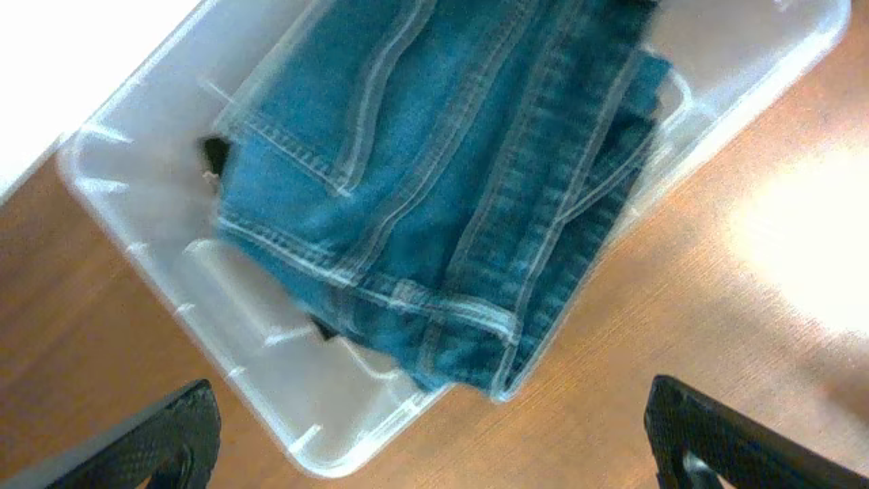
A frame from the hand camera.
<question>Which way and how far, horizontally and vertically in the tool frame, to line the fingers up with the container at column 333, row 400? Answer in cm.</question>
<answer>left 7.2; down 16.2</answer>
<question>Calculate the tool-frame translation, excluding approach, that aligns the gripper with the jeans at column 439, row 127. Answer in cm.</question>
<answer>right 0.2; up 2.5</answer>
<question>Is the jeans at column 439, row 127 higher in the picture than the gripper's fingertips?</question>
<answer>Yes.</answer>
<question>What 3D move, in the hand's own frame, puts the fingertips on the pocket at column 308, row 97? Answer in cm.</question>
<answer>left 7.4; up 3.7; forward 19.9</answer>
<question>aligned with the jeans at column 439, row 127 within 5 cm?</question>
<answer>Yes.</answer>
